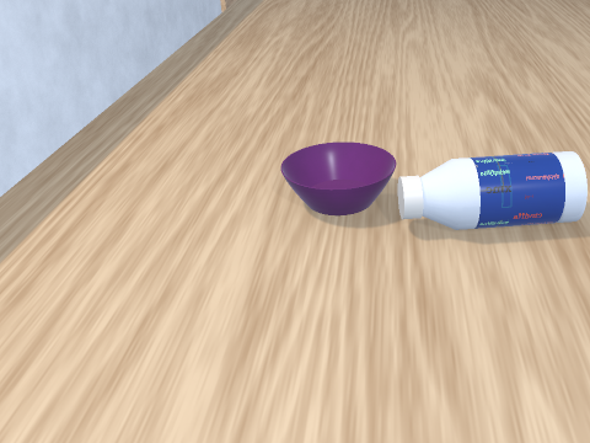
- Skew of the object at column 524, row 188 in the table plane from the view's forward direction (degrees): 88 degrees
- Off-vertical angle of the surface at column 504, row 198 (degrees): 16 degrees
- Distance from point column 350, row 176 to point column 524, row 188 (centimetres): 15.2 centimetres
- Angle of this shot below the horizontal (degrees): 29 degrees
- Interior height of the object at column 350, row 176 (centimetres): 2.7 centimetres
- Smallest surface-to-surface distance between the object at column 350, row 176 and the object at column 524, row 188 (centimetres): 1.1 centimetres
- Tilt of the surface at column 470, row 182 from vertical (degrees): 44 degrees
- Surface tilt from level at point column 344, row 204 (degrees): 58 degrees
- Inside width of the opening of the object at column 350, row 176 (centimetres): 8.7 centimetres
